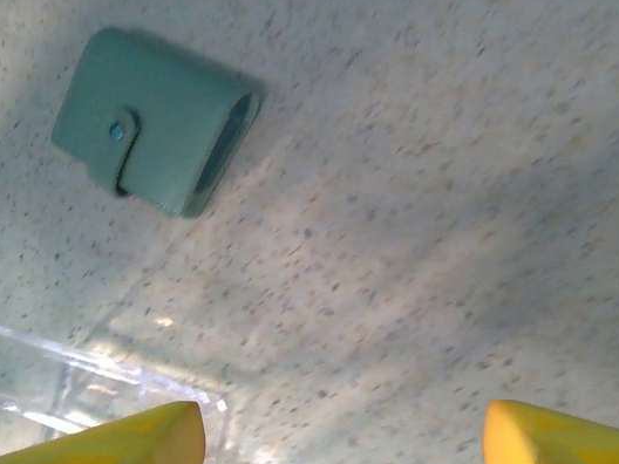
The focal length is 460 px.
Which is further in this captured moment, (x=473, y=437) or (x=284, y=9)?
(x=284, y=9)

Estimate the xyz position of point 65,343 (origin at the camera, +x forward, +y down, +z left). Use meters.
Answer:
(0.259, 0.063, 0.136)

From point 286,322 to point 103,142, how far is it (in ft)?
0.439

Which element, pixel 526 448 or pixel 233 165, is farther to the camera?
pixel 233 165

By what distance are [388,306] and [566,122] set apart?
108 mm

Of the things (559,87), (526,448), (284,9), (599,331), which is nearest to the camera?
(526,448)

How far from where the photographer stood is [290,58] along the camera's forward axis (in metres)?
0.242

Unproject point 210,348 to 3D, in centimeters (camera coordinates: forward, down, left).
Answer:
(22.7, 5.8, 4.9)

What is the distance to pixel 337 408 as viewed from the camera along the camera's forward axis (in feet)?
0.655

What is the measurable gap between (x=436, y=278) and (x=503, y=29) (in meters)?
0.116

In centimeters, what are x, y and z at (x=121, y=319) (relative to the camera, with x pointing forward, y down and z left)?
(24.9, 4.7, 10.1)

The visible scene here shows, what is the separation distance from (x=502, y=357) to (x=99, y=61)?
0.251m

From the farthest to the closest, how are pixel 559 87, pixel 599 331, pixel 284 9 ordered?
pixel 284 9 > pixel 559 87 > pixel 599 331

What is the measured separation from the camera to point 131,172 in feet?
0.787

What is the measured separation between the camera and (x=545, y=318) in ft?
0.581

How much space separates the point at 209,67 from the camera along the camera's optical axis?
0.851 ft

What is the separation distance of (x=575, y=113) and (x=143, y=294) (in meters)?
0.224

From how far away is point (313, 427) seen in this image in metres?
0.202

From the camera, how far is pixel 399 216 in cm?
20.6

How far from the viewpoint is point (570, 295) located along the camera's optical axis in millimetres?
176

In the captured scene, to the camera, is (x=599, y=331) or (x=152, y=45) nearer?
(x=599, y=331)

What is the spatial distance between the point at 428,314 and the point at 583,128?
0.331ft

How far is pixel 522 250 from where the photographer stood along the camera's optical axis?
7.29 inches
